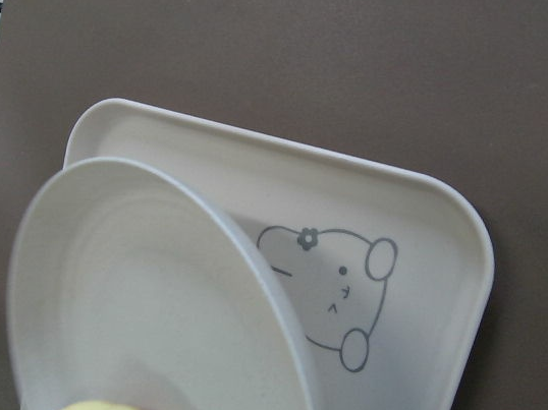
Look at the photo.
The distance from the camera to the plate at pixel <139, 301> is nine inches.
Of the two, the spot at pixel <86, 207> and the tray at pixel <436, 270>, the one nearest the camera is the tray at pixel <436, 270>.
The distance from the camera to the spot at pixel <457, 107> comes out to seven inches.
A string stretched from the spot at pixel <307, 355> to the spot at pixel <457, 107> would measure four inches.
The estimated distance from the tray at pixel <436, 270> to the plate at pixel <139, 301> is five inches.
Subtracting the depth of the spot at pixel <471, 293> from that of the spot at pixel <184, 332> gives one inch.
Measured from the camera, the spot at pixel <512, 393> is seven inches away.
